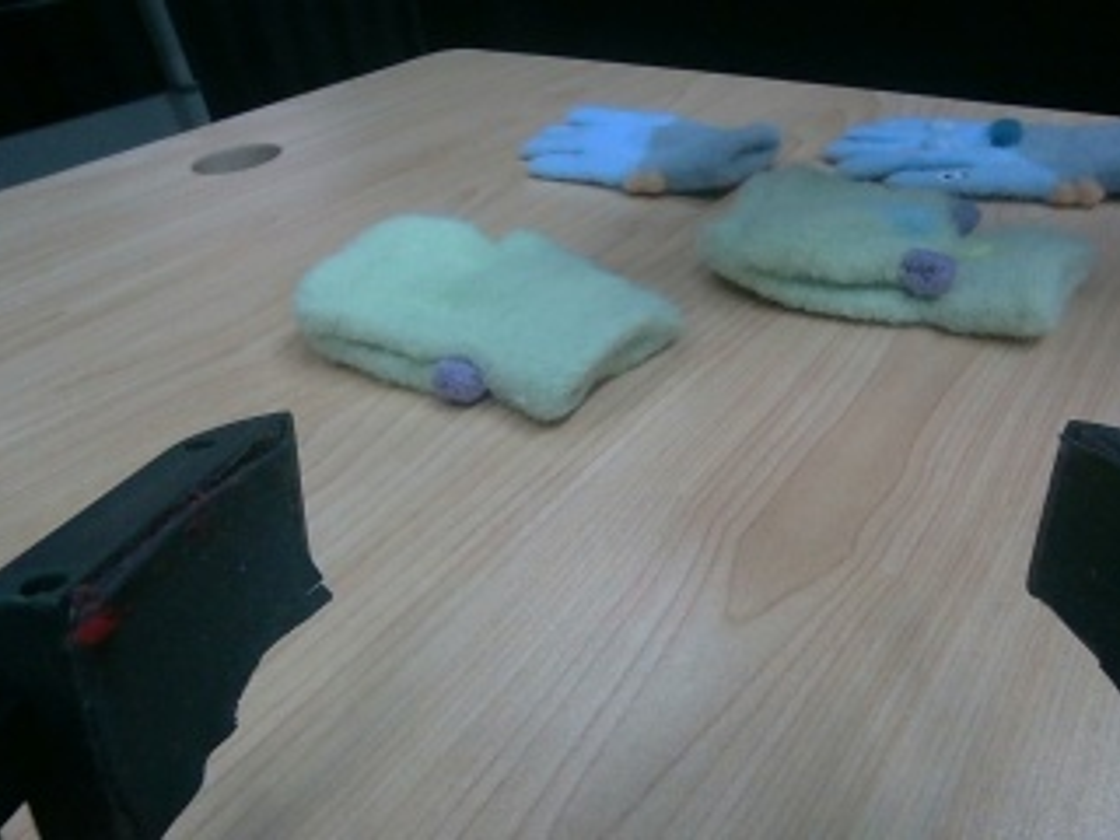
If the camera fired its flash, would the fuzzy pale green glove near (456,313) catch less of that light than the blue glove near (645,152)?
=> No.
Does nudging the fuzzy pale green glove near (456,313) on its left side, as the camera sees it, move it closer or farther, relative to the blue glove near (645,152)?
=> Closer.
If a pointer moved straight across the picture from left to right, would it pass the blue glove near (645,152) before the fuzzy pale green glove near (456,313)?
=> No.
